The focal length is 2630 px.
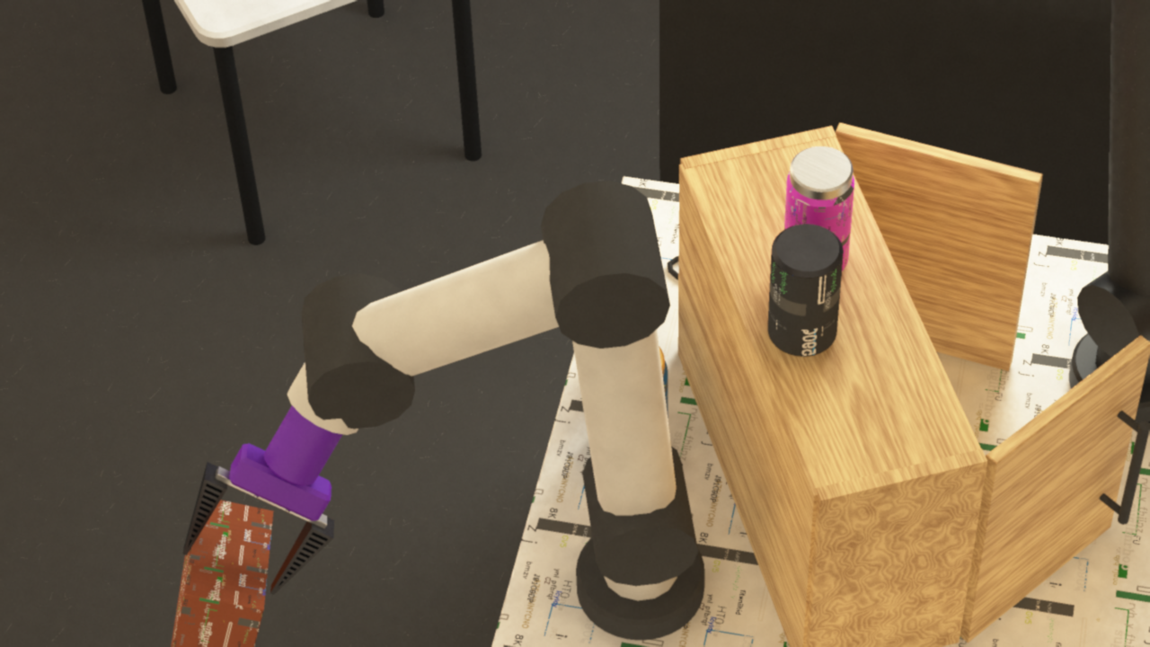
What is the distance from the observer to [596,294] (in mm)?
2242

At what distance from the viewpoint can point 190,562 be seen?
252.6 cm

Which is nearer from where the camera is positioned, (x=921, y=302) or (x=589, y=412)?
(x=589, y=412)

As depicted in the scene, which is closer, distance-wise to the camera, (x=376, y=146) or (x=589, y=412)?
(x=589, y=412)

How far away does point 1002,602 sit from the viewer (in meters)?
2.63

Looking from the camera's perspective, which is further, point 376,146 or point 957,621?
point 376,146

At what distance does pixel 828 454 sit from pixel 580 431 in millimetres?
464

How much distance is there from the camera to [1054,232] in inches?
132.50

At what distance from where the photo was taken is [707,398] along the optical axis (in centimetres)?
277.5

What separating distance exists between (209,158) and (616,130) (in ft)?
2.17

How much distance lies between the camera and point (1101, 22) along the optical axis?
3.08m

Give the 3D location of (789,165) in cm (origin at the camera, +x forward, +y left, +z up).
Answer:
(264.7, -21.5, 15.9)

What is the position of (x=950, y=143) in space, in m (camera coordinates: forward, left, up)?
(3.283, -0.469, 0.225)

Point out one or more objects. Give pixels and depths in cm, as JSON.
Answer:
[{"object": "box", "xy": [225, 580], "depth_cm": 251.4}]

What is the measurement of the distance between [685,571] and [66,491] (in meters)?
1.47

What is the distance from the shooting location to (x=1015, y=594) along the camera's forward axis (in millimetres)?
2643

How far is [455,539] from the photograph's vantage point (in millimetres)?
3778

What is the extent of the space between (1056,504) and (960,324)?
315 mm
